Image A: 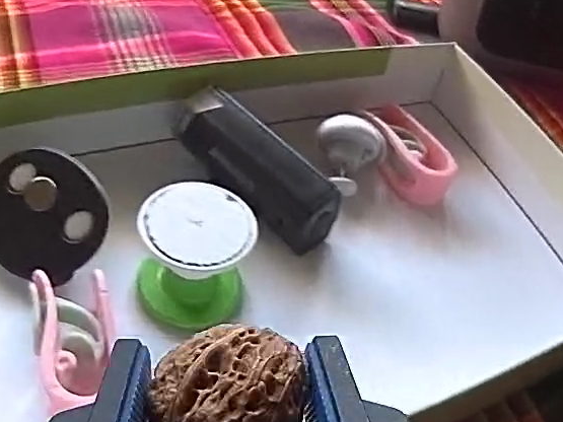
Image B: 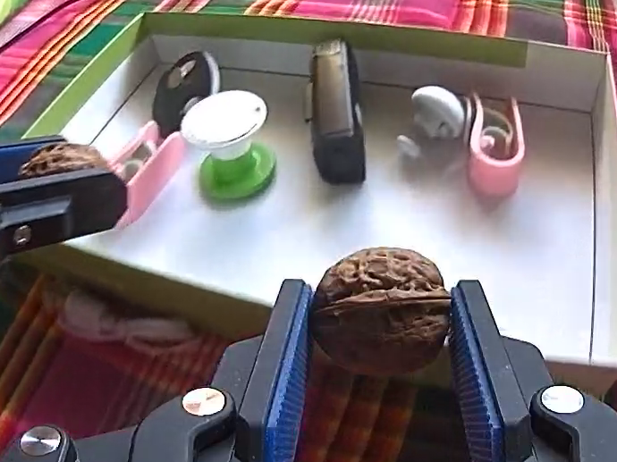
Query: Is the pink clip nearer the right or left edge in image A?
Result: right
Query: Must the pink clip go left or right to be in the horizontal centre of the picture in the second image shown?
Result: left
